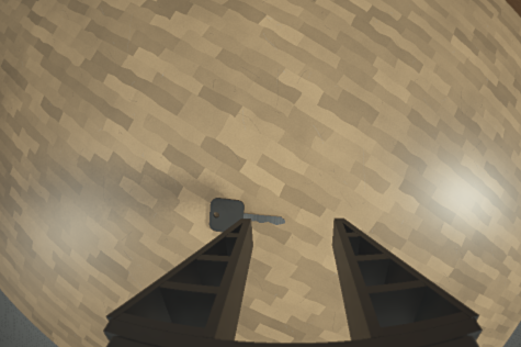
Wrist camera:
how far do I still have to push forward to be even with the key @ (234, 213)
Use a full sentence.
Along where the gripper points, the separation between its tips and the key @ (234, 213) is 4.5 centimeters.
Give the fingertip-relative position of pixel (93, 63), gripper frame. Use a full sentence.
Expressed in the hand's own frame, the displacement to pixel (93, 63) is 15.2 centimeters to the left, 9.3 centimeters up and 6.5 centimeters forward.
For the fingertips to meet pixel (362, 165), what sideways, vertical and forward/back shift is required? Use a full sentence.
Seen from the gripper's frame, the fingertips reach pixel (362, 165) by moving 4.7 centimeters to the right, 1.4 centimeters up and 6.3 centimeters forward.
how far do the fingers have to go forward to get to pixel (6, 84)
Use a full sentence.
Along the gripper's pointing direction, pixel (6, 84) lies ahead of the fingertips by 5.5 centimeters.
